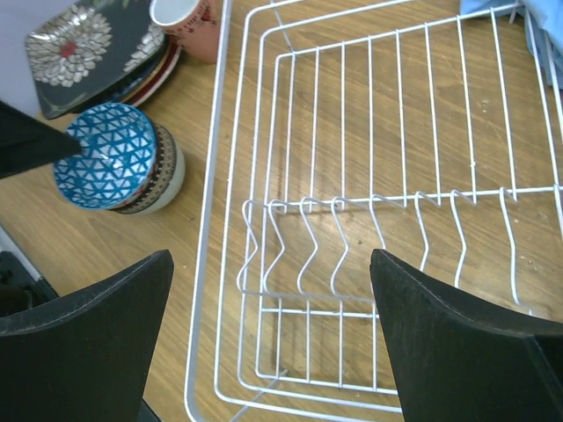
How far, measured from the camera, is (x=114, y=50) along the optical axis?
0.473 m

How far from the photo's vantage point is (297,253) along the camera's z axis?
14.52 inches

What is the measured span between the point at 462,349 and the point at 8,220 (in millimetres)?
662

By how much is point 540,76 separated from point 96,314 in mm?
412

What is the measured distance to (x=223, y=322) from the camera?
37.8cm

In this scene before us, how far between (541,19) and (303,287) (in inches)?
12.74

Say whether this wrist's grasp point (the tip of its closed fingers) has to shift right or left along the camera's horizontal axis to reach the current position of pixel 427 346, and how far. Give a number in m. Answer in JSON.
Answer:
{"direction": "right", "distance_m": 0.044}

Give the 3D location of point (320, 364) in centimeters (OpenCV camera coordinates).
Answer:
(3.6, 14.7, 33.3)

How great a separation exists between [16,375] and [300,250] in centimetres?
31.2

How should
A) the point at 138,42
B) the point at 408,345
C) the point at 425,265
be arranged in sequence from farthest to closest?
the point at 138,42 > the point at 425,265 > the point at 408,345

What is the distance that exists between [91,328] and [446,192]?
0.325 m

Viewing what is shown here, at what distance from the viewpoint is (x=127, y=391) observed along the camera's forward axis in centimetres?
10.7

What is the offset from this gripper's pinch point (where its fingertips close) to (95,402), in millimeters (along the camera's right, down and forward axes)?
(-43, 30, -60)

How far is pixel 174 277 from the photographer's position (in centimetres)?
41.1

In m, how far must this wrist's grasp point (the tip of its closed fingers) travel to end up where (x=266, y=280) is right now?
0.230

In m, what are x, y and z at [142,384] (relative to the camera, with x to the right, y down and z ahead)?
(-0.049, 0.059, 0.118)

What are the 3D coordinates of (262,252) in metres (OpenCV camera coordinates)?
(-0.023, 0.044, 0.380)

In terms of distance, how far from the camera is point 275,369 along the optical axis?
34.5cm

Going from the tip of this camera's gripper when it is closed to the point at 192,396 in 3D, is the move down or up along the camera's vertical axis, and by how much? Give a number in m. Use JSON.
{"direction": "down", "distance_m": 0.121}

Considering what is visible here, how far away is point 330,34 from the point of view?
423 mm

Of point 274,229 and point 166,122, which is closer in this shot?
point 274,229

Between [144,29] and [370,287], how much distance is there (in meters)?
0.439

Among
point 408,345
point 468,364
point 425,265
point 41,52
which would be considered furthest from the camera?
point 41,52

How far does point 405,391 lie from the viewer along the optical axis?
0.107 meters

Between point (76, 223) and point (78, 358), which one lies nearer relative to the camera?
point (78, 358)

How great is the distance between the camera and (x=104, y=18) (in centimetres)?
50.1

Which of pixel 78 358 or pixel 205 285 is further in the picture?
pixel 205 285
